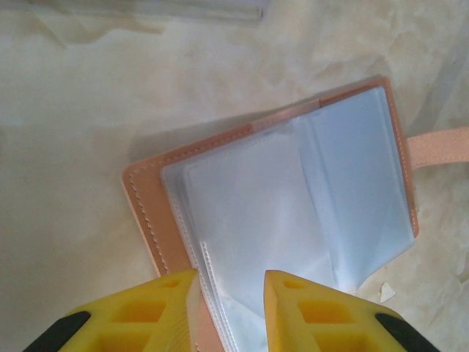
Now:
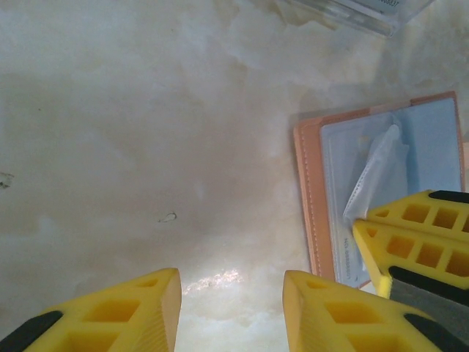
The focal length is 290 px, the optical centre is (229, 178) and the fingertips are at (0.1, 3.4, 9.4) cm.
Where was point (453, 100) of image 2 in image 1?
[385, 87]
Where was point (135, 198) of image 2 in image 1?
out of view
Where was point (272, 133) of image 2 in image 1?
[80, 208]
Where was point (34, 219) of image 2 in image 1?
out of view
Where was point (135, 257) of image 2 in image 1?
out of view
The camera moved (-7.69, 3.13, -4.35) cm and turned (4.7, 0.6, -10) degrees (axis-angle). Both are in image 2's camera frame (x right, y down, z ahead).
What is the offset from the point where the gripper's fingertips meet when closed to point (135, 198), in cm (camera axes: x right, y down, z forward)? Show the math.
In image 1: out of view, so can't triangulate
Estimated depth ≈ 11.3 cm
Right of the camera = (x − centre x) × depth ÷ focal length = (135 − 229) × 11.3 ÷ 290 = -3.7 cm
Down from the camera = (y − centre y) × depth ÷ focal length = (198 − 178) × 11.3 ÷ 290 = 0.8 cm
From the fingertips = (right, down, depth) − fingertips = (-3.7, 0.8, 11.3) − (0.1, 3.4, 9.4) = (-3.8, -2.6, 1.9) cm
Between the fingers? no
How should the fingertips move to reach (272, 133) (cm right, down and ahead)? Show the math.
In image 1: (80, 208)
Lens distortion: small
Corrected for the turn = (80, 208) rotated by (-4.7, -0.6, 10) degrees = (70, 205)
Disparity in x = 70 − 272 = -202 px
Pixels from centre = 70 − 229 = -159 px
Depth = (focal length × move right − pixels from centre × move ahead) ÷ disparity = (290 × (-7.69) − (-159) × (-4.35)) ÷ (-202) = (-2230.1 − 691.65) ÷ (-202) = -2921.75 ÷ (-202) = 14.5 cm
Right of the camera = (x − centre x) × depth ÷ focal length = (272 − 229) × 14.5 ÷ 290 = 2.1 cm
Down from the camera = (y − centre y) × depth ÷ focal length = (133 − 178) × 14.5 ÷ 290 = -2.2 cm
From the fingertips = (right, down, depth) − fingertips = (2.1, -2.2, 14.5) − (0.1, 3.4, 9.4) = (2.0, -5.6, 5.1) cm
Between the fingers? no
